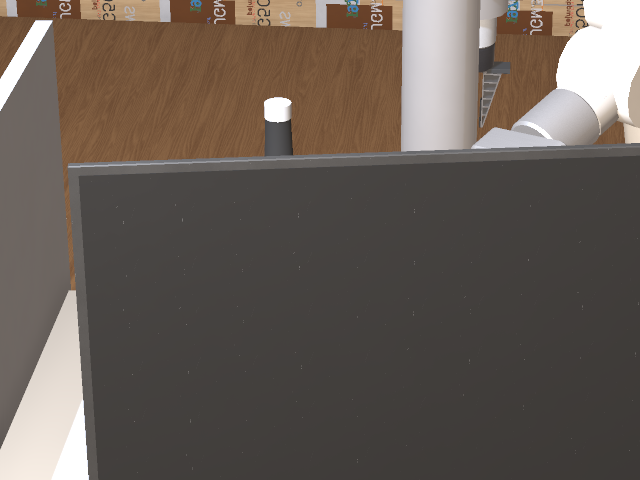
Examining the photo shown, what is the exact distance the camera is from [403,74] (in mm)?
2423

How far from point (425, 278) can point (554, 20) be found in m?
3.234

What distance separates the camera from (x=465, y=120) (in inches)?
95.17

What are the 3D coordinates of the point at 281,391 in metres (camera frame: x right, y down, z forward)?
(-0.035, 0.138, 2.012)

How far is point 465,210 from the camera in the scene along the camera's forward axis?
6.374ft

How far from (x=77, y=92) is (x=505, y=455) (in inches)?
115.76

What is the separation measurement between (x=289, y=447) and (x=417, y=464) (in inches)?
4.78

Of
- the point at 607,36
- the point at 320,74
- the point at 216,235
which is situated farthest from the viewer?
the point at 320,74

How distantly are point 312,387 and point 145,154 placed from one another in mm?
2590

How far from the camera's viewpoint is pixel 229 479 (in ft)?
6.727

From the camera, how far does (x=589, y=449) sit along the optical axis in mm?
2061

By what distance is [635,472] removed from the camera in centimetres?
207.5

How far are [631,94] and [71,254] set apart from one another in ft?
6.830

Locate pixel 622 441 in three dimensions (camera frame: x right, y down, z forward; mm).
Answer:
(282, 188, 2059)

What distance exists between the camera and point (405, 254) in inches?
77.09

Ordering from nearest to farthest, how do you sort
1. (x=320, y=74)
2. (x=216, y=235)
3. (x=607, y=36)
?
1. (x=216, y=235)
2. (x=607, y=36)
3. (x=320, y=74)

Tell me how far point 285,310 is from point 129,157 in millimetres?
2606

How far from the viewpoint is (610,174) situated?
193.6 cm

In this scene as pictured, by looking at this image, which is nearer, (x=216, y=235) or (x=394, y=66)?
(x=216, y=235)

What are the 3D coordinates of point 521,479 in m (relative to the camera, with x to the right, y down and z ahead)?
(0.189, 0.225, 2.071)

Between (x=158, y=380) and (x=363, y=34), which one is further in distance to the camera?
(x=363, y=34)

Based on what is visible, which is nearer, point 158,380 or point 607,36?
point 158,380

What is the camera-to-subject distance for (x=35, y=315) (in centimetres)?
251.0
